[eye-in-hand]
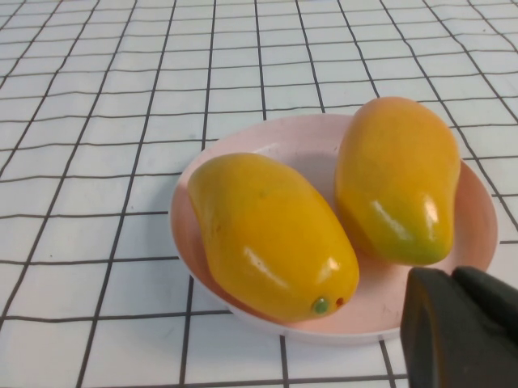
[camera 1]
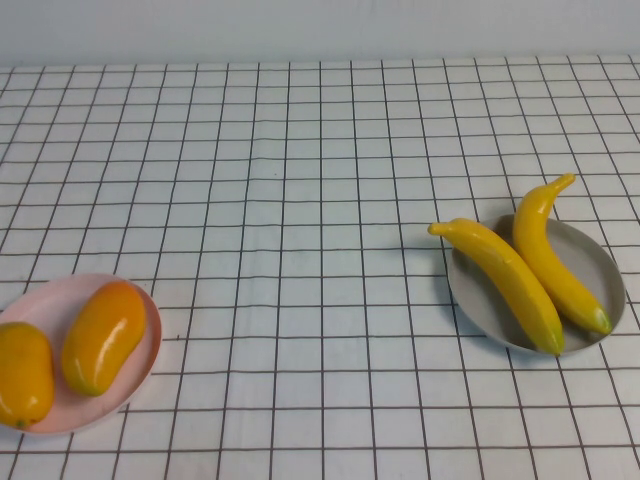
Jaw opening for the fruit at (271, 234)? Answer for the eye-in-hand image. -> Approximately 64 millimetres.
